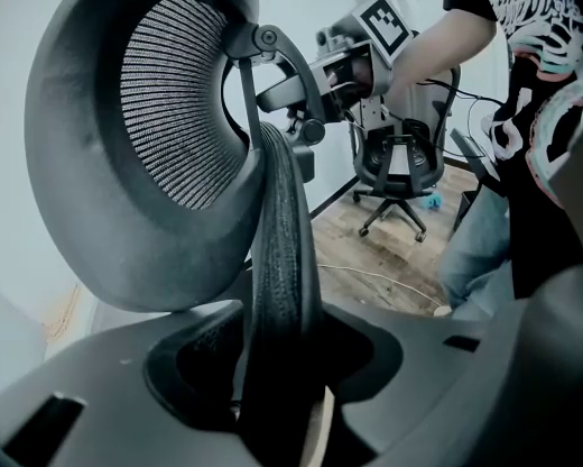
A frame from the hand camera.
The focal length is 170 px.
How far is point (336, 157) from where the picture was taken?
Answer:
Depth: 125.7 cm.
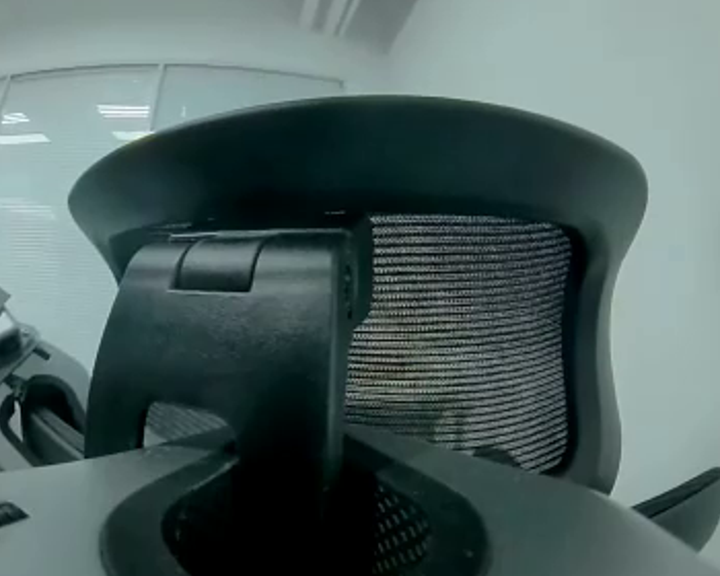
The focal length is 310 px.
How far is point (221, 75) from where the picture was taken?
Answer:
Depth: 139.2 cm.
